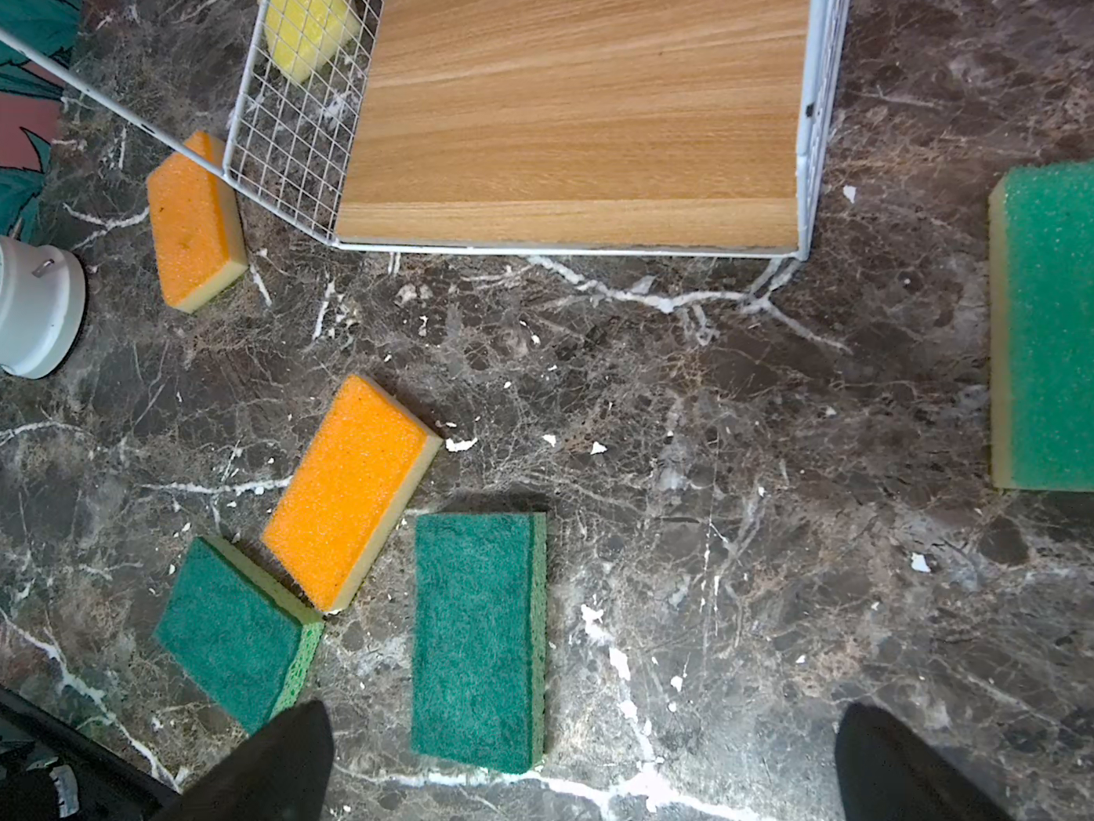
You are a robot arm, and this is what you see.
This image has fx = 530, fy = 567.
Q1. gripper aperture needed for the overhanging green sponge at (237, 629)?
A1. 3.1 inches

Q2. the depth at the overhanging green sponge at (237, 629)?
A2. 13.0 inches

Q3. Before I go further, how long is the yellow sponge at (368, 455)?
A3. 4.7 inches

